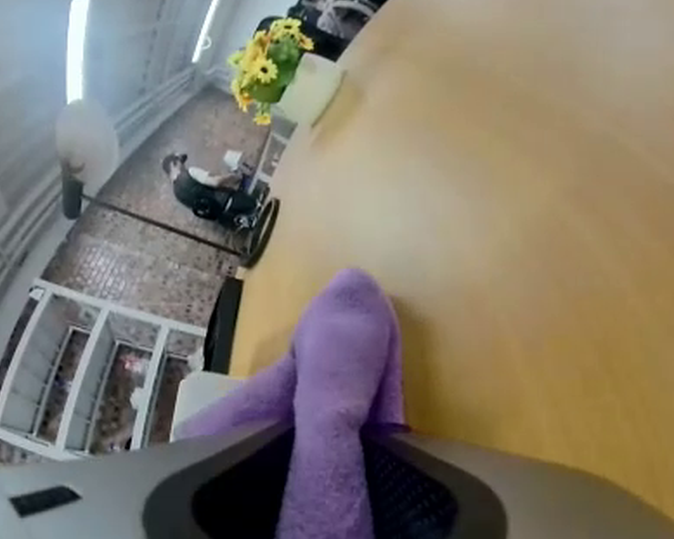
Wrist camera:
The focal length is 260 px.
I need to know if the cloth seen at 354,354 is closer than 5.6cm to the camera. -> No.
I need to know if the spot at 227,357 is closer than 87cm to the camera. -> Yes.
I need to know if the spot at 113,392 is closer than 300cm to the camera. -> Yes.
I need to know if the spot at 312,84 is closer than 20cm to the camera. -> No.
I need to know if the spot at 167,399 is closer than 70cm to the camera. -> No.
I need to know if the spot at 196,264 is closer than 500cm to the camera. -> Yes.
